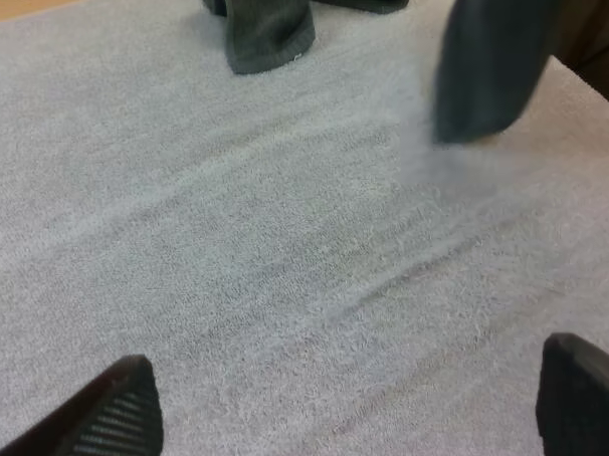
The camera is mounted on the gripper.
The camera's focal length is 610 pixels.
pixel 423,161 depth (from camera)	567 mm
depth of pixel 51,219	473 mm
distance camera to pixel 601,202	571 mm
pixel 216,383 camera range	422 mm
pixel 363,455 z-depth	409 mm
pixel 429,257 depth estimate	507 mm
pixel 584,288 distance from viewpoint	513 mm
spatial distance pixel 423,161 to pixel 216,383	281 mm
